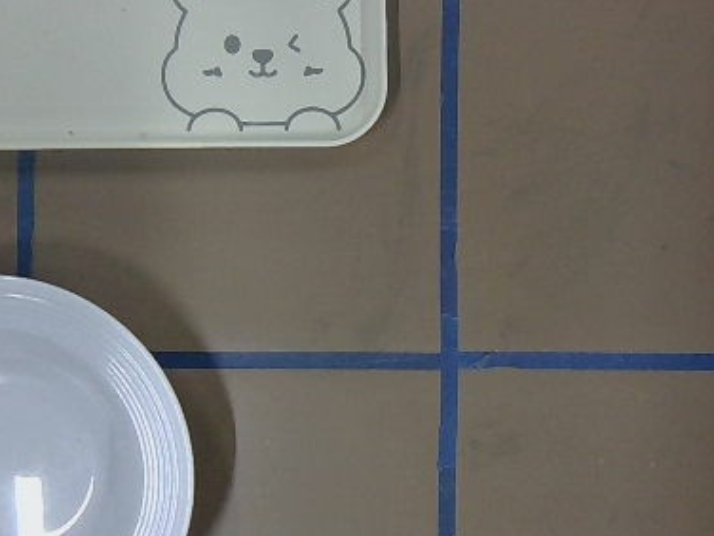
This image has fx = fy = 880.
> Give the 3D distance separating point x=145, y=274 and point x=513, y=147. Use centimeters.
22.5 centimeters
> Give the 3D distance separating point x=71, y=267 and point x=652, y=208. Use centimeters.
33.7 centimeters
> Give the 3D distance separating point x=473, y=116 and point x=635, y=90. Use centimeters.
9.4 centimeters
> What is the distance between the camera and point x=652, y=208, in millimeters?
504 millimeters
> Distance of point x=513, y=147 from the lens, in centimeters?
50.7 centimeters
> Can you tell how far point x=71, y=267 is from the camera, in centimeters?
51.7 centimeters
